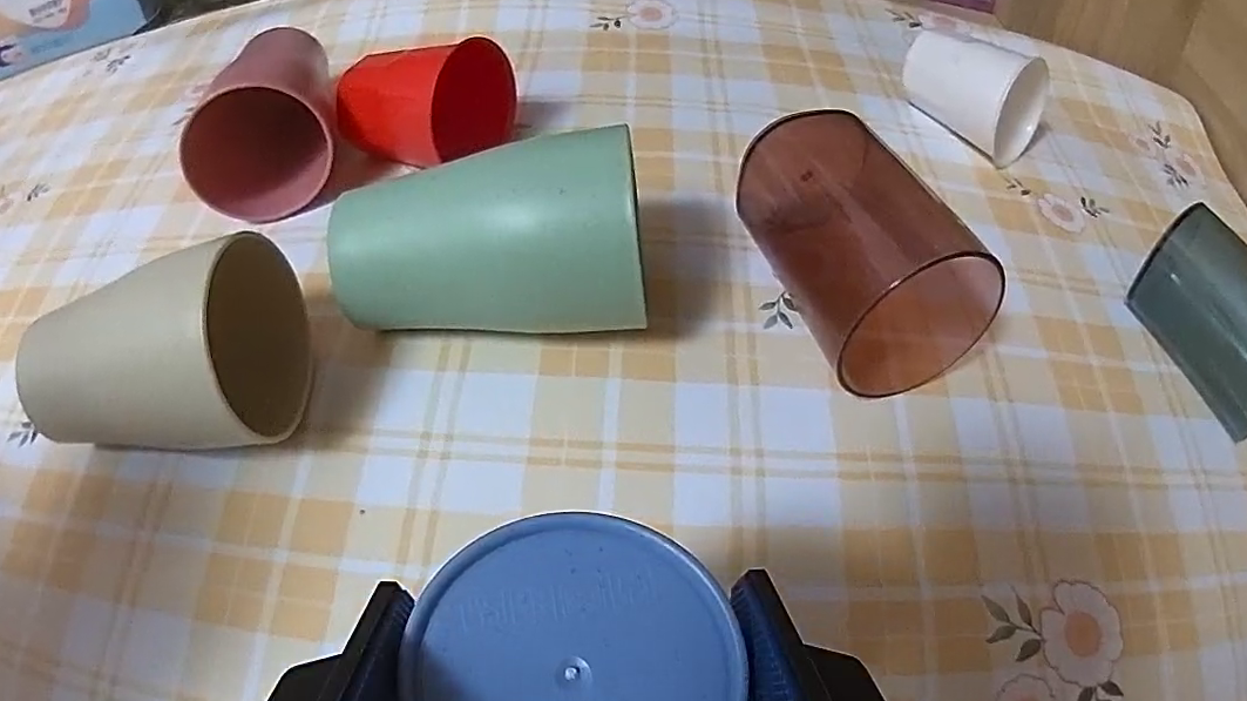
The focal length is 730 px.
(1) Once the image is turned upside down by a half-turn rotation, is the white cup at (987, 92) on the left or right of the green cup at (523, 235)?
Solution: left
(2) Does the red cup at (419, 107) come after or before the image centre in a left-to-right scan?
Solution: before
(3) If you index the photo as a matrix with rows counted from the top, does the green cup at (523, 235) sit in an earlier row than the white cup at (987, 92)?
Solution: no
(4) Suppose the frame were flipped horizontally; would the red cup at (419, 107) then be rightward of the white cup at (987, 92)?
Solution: yes
